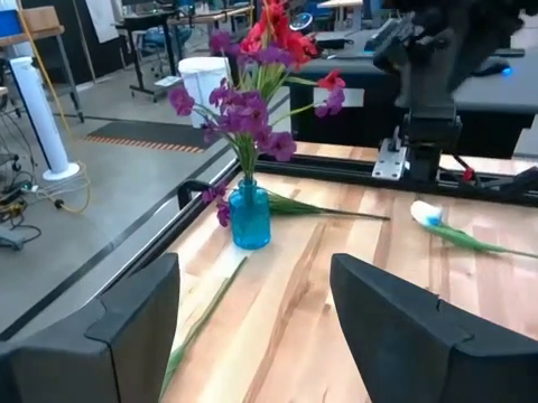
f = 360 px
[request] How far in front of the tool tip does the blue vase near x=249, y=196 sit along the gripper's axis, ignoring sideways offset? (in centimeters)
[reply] That'd be 43.1 cm.
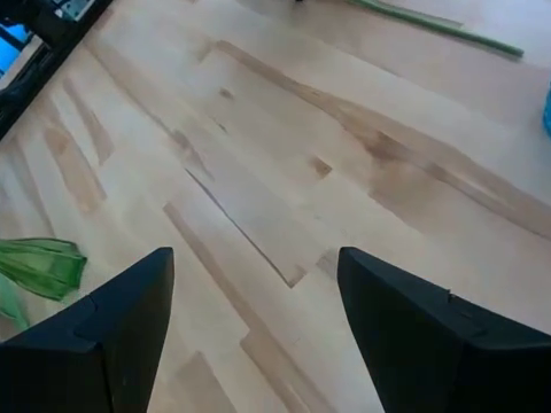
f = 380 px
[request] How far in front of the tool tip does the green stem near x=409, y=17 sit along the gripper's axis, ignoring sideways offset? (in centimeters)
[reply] That'd be 24.1 cm.
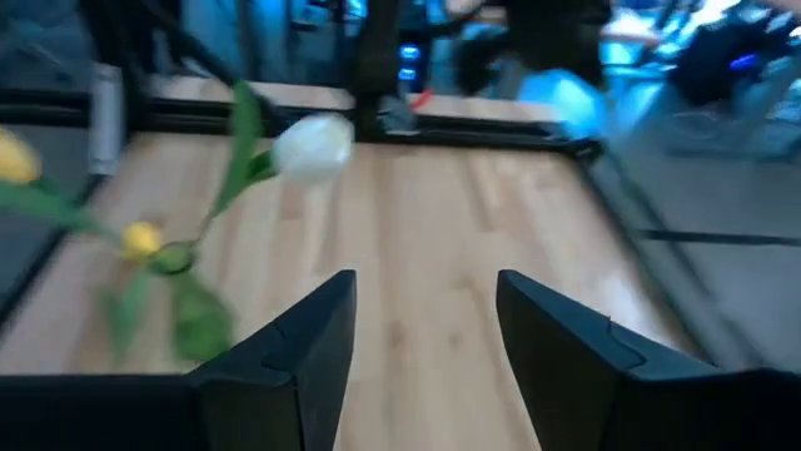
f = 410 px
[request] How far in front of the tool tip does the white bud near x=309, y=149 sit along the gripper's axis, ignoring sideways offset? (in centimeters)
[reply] That'd be 8.9 cm.
